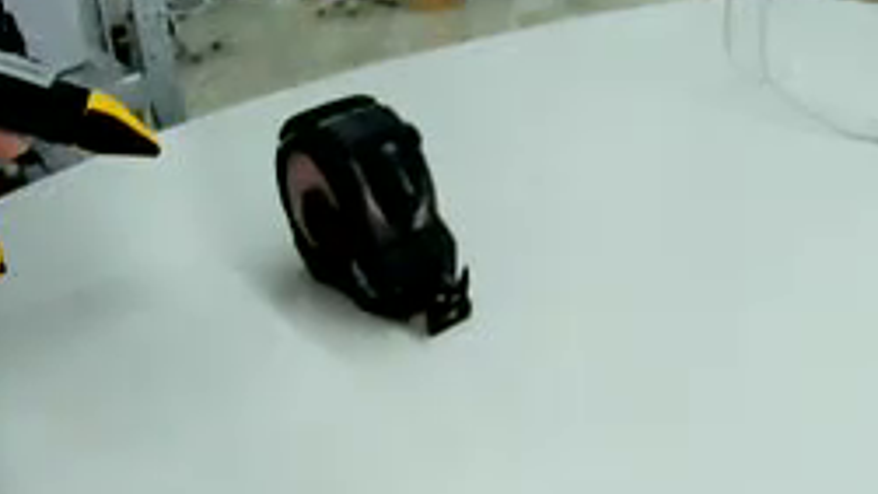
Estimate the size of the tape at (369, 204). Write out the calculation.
Actual size ≈ 10.0 cm
Edge pixels: (327, 101), (402, 320)
Size in pixels = √((402 - 327)² + (320 - 101)²) = 231 px
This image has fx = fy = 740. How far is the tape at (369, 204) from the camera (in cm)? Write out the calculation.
Depth = focal length · actual size / size in pixels = 740 · 10.0 / 231 = 32.0 cm
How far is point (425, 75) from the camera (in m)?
0.63
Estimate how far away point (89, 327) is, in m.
0.34
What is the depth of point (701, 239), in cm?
35.5
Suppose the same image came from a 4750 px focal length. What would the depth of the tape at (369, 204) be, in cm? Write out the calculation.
Depth = focal length · actual size / size in pixels = 4750 · 10.0 / 231 = 205.6 cm
